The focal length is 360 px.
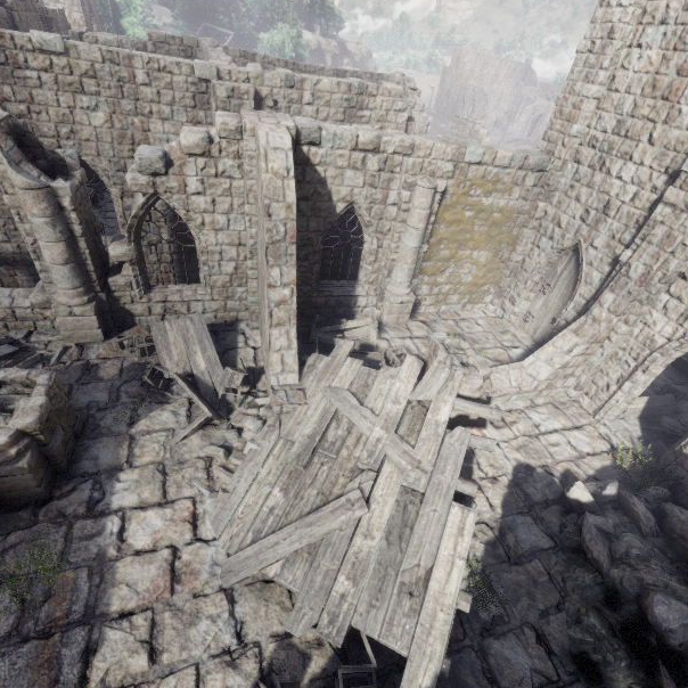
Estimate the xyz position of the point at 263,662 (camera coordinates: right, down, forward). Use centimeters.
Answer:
(-130, 518, 585)

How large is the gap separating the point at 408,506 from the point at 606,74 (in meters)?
13.0

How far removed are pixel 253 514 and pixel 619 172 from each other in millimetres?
13203

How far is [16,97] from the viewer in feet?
34.4

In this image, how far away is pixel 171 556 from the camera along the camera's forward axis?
270 inches

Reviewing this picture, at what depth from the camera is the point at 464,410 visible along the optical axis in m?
8.25

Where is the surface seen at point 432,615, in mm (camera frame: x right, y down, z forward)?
(1426, 4376, 5770)

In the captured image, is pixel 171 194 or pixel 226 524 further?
pixel 171 194

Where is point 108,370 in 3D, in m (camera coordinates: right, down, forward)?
(-6.48, 0.74, 10.13)

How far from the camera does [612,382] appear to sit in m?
10.9

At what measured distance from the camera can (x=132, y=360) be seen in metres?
10.6

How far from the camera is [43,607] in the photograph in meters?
6.01

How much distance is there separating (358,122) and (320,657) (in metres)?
15.4

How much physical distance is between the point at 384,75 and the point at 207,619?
25.9 meters

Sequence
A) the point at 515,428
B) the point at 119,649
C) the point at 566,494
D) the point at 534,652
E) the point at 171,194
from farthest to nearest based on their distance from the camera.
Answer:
the point at 515,428, the point at 171,194, the point at 566,494, the point at 534,652, the point at 119,649

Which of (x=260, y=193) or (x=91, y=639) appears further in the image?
(x=260, y=193)

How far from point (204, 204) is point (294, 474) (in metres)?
7.46

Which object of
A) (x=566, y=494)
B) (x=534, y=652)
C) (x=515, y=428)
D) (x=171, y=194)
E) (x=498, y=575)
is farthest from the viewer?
(x=515, y=428)

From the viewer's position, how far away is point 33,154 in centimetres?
898

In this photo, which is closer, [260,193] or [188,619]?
[188,619]

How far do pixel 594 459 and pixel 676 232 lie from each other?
6167 mm

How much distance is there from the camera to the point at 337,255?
16851 millimetres

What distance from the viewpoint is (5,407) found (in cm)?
688
